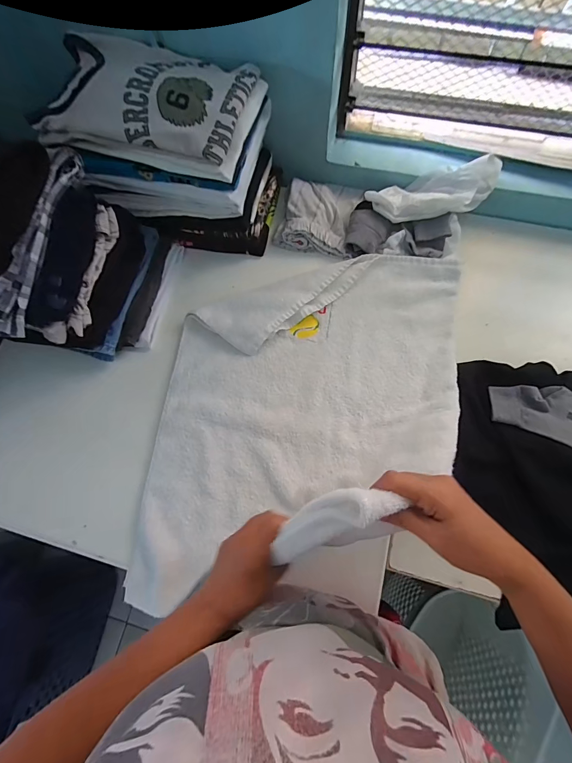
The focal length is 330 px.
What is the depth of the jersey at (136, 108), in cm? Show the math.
Endpoints: (61, 91), (250, 131)
Actual size ≈ 30.1 cm
Size in pixels = √((250 − 61)² + (131 − 91)²) = 193 px
Distance = focal length × actual size ÷ size in pixels = 330 × 30.1 ÷ 193 = 51.5 cm
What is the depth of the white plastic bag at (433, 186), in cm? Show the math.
Endpoints: (372, 207), (502, 167)
Actual size ≈ 25.2 cm
Size in pixels = √((502 − 372)² + (207 − 167)²) = 136 px
Distance = focal length × actual size ÷ size in pixels = 330 × 25.2 ÷ 136 = 61.1 cm
